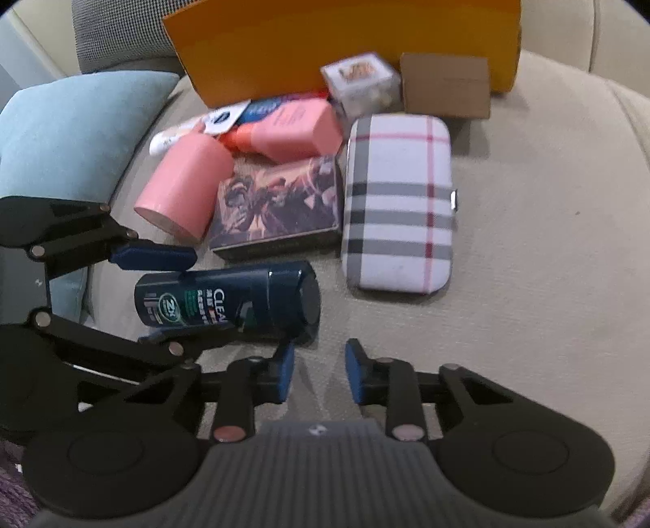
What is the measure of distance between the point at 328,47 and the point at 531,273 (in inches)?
8.40

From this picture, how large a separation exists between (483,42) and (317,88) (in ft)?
0.47

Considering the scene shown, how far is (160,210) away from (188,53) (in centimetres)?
15.0

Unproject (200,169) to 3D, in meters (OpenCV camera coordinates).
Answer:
(-0.087, -0.073, 0.198)

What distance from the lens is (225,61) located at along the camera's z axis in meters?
0.21

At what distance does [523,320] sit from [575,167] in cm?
13.7

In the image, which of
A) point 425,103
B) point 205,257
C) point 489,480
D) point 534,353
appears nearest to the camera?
point 489,480

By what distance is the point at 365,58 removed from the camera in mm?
187

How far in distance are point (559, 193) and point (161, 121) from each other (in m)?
0.44

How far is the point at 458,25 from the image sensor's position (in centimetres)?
15.0

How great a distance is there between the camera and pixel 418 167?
0.15m

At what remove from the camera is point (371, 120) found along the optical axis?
166mm

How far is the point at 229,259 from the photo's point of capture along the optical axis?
0.20 m

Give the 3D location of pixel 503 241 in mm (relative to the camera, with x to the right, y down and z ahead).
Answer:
(111, -19, 169)

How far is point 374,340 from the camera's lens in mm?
163

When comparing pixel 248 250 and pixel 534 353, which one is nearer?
pixel 534 353

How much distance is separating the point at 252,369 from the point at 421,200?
11.6 cm

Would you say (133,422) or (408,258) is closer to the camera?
(133,422)

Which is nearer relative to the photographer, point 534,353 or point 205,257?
point 534,353

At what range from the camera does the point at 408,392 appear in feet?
0.25

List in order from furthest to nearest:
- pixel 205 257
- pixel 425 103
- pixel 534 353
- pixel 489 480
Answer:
pixel 205 257
pixel 425 103
pixel 534 353
pixel 489 480

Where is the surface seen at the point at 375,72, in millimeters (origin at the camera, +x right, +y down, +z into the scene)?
(36, -137, 177)

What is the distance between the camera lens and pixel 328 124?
0.19 metres
